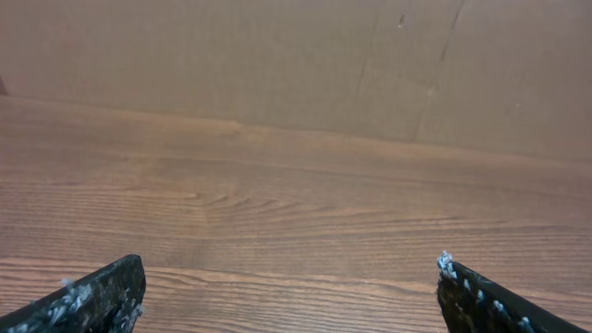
> I need to know: is the spot at (x=483, y=228) nearer the camera than the spot at (x=310, y=80) is? True or false?
True.
> Work out how far the spot at (x=568, y=200) is from the camera's viewpoint. Answer in millimeters. Tell me briefly.
Looking through the camera, the spot at (x=568, y=200) is about 518mm away.
> Please tell me the depth of the spot at (x=29, y=222) as seen from the camera. Answer in millimeters. Tell me briefly.
The spot at (x=29, y=222) is at a depth of 313mm.
> quick q: the spot at (x=178, y=313) farther from cam than the spot at (x=30, y=236)? True or false?
False.
> Please tell me the depth of the spot at (x=558, y=239) as seen from the camera. Answer in millimeters. Tell me briefly.
The estimated depth of the spot at (x=558, y=239) from the camera is 417mm.
